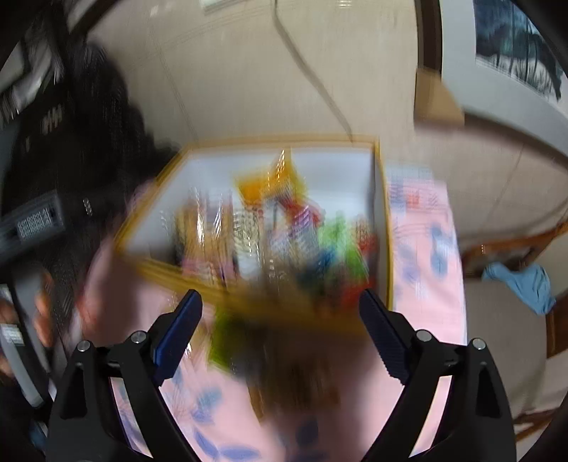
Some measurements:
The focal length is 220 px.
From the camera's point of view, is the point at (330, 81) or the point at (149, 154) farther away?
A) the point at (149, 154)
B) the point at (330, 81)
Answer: A
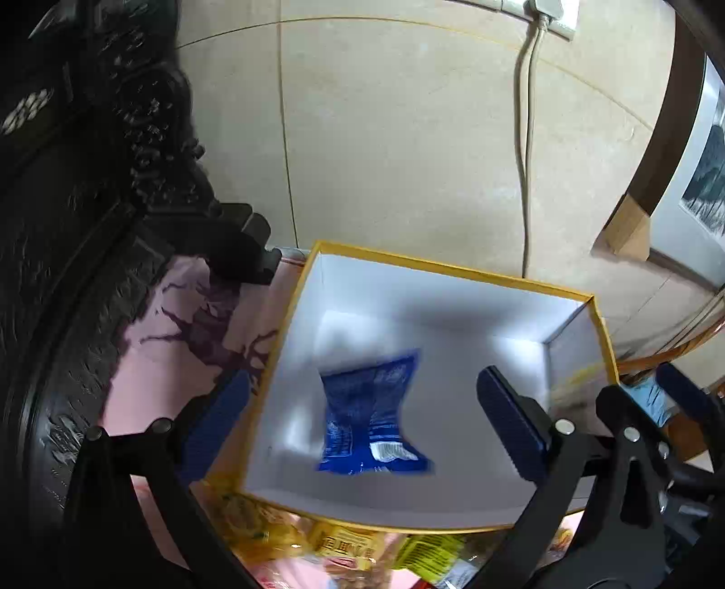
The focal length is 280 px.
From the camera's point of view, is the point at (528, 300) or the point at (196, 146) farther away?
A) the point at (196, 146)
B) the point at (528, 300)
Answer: B
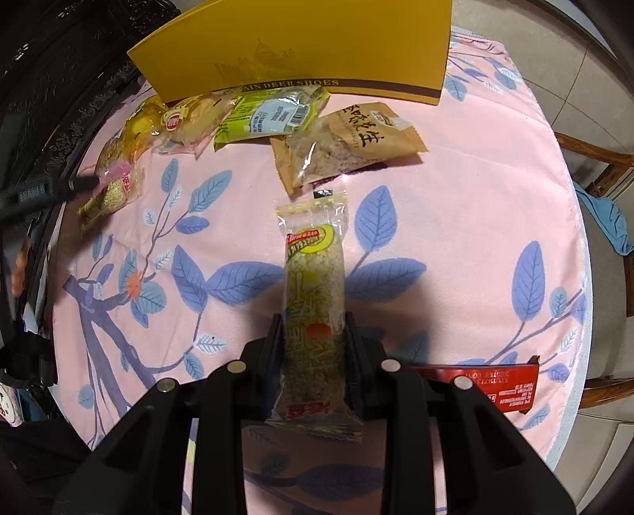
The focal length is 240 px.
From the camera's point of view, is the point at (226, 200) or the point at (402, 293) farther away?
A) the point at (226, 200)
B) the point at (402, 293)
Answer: A
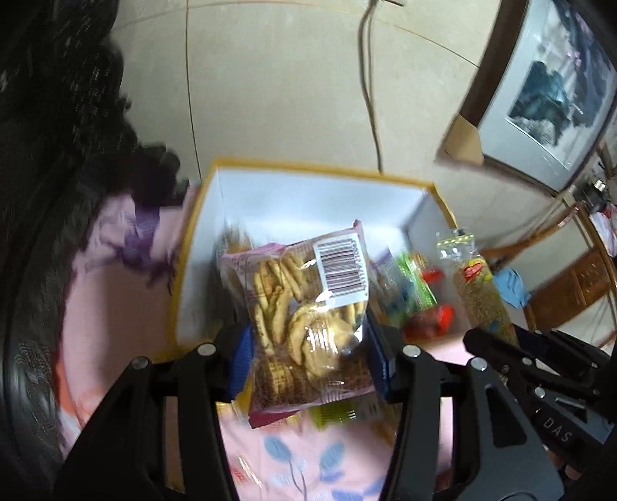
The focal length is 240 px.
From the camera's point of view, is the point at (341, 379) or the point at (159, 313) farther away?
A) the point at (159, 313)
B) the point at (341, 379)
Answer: A
